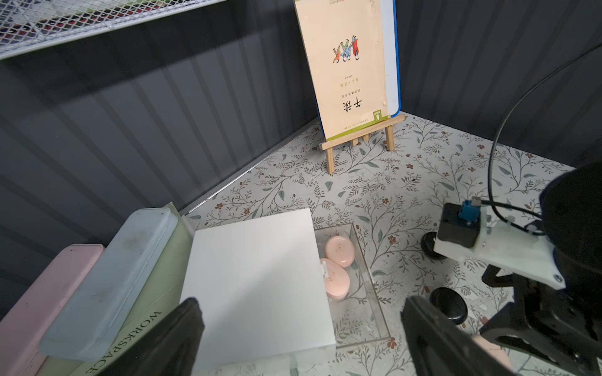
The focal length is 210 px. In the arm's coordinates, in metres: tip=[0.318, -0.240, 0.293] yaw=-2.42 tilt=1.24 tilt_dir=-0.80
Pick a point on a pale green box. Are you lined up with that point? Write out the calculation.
Pale green box: pixel (153, 292)
Where the gripper would land if lowered straight down: (331, 374)
Gap right in the image ≈ -0.240 m
Gap up in the image ≈ 0.081 m
Image right, in the arm's axes = (cos(yaw), sin(yaw)) = (cos(-2.42), sin(-2.42)) = (-0.751, -0.661)
Image up, in the arm's axes = (-sin(yaw), cos(yaw)) = (0.661, -0.751)
Move = gap right * image right + gap up * image up = -0.240 * (-0.751, -0.661) + 0.081 * (0.661, -0.751) = (0.234, 0.098) m
Target = tip + move = (0.318, -0.240) + (0.234, 0.098) = (0.552, -0.142) m
Length of the move = sqrt(0.234^2 + 0.098^2) = 0.254 m
Lined up (within 0.02 m)? 0.254 >= 0.02, so no
